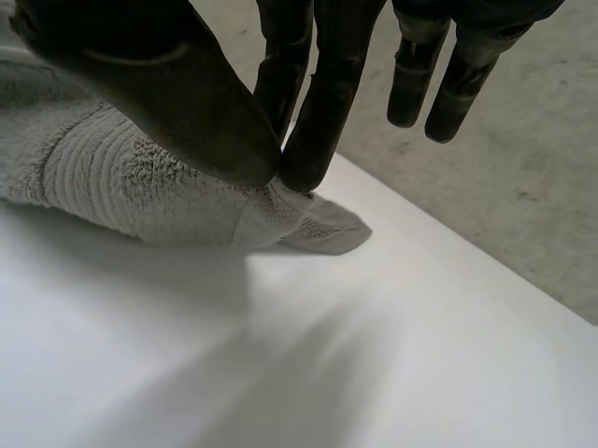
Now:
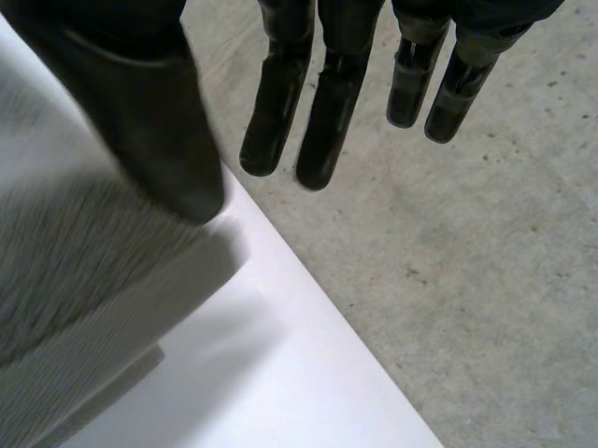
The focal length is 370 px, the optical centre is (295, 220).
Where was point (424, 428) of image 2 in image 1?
[568, 313]
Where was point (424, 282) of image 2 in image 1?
[535, 199]
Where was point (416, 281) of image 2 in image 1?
[527, 201]
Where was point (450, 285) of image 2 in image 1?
[560, 195]
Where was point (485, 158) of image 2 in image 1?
[563, 82]
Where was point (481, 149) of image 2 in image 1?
[557, 76]
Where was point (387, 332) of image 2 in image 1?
[514, 247]
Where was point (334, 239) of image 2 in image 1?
[449, 187]
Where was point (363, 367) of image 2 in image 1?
[500, 276]
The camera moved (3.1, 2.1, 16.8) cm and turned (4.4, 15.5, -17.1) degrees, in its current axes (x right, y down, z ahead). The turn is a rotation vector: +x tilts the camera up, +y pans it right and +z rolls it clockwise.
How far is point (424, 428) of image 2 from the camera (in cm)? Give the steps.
Match in image 1: (568, 313)
Lens distortion: small
Without the rotation = (568, 313) rotated by (-4.4, -15.5, 17.1) degrees = (406, 384)
Parallax in y = 384 − 428 = -44 px
Pixels from centre = 384 − 220 = 164 px
Depth = (focal length × move down − pixels from centre × move ahead) ÷ parallax = (370 × 2.1 − 164 × 16.8) ÷ (-44) = (777 − 2755.2) ÷ (-44) = -1978.2 ÷ (-44) = 45.0 cm
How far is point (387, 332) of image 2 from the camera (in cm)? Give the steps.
Match in image 1: (514, 247)
Lens distortion: small
Without the rotation = (514, 247) rotated by (-4.4, -15.5, 17.1) degrees = (379, 315)
Parallax in y = 315 − 332 = -17 px
Pixels from centre = 315 − 220 = 95 px
Depth = (focal length × move down − pixels from centre × move ahead) ÷ parallax = (370 × 2.1 − 95 × 16.8) ÷ (-17) = (777 − 1596) ÷ (-17) = -819 ÷ (-17) = 48.2 cm
